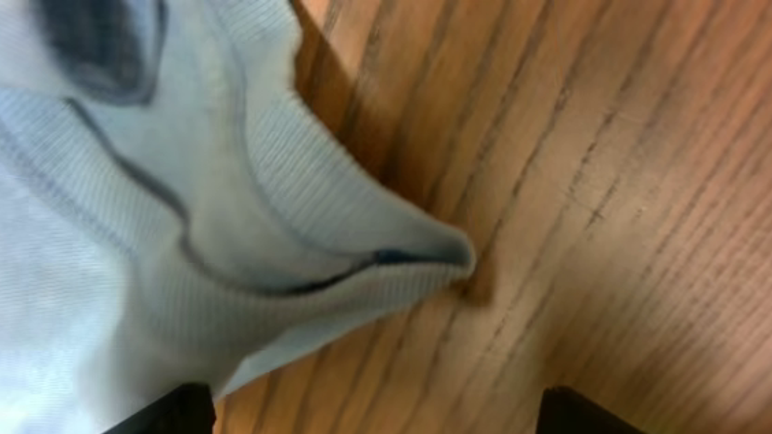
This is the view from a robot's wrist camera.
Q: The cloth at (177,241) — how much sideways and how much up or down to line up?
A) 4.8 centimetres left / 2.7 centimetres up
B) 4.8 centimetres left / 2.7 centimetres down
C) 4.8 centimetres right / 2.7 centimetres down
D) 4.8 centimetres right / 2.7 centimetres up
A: A
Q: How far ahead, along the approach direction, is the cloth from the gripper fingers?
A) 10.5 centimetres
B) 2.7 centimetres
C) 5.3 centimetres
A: B
